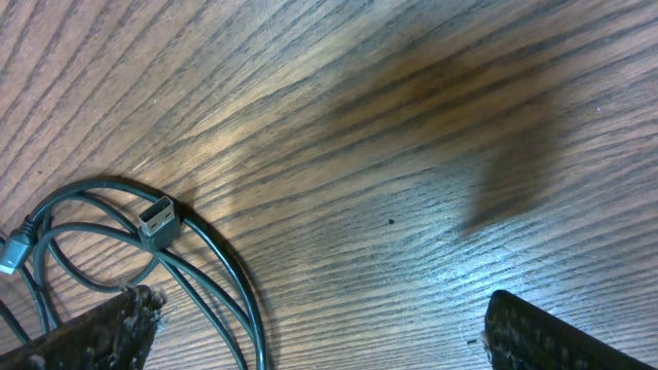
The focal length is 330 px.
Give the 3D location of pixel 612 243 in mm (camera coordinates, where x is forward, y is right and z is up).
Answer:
(104, 90, -19)

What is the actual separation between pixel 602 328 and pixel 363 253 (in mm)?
87

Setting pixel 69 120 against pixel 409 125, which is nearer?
pixel 409 125

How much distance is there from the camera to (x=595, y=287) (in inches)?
4.36

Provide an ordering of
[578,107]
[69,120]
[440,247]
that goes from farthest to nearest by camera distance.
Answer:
[69,120], [440,247], [578,107]

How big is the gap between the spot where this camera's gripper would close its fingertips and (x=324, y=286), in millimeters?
46

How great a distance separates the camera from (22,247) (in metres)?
0.168

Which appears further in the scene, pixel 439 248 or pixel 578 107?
pixel 439 248

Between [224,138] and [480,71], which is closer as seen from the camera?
[480,71]

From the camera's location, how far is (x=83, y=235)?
0.547 feet

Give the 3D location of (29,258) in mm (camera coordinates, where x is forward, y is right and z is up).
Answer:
(185, -166, -42)

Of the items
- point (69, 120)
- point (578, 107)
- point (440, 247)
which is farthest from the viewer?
point (69, 120)

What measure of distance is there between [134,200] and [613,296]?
0.188m

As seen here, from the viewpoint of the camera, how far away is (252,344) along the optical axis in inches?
6.57

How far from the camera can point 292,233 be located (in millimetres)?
133

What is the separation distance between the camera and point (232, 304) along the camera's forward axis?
154 mm

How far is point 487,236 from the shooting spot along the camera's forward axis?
0.113m

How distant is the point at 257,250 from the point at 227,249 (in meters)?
0.015

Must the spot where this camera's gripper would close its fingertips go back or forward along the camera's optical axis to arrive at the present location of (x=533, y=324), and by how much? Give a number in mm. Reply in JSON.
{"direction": "back", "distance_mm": 19}

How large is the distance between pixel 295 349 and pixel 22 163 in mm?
158

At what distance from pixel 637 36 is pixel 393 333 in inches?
4.96

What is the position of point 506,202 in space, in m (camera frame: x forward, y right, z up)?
(0.107, 0.058, -0.006)

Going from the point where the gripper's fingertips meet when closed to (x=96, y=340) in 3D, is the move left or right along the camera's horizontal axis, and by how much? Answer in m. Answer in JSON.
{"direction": "left", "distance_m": 0.048}

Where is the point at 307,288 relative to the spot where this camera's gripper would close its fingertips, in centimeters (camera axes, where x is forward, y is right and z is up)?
(4.8, -0.8, -1.0)

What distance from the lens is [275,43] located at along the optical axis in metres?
0.106

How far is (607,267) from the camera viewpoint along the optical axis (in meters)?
0.107

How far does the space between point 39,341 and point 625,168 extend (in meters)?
0.147
